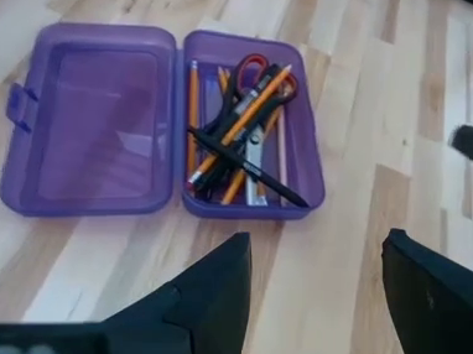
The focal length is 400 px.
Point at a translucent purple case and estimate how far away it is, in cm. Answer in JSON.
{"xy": [98, 107], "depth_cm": 40.2}
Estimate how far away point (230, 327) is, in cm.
8.1
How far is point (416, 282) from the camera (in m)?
0.084
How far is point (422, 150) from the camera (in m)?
0.518
